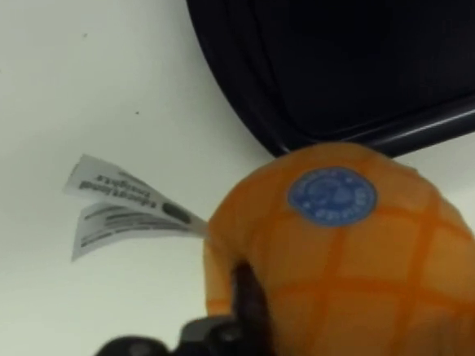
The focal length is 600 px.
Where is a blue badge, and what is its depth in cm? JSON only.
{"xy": [332, 196], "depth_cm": 15.2}
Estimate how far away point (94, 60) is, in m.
0.28
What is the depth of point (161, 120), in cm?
28.0
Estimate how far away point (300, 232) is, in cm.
14.8
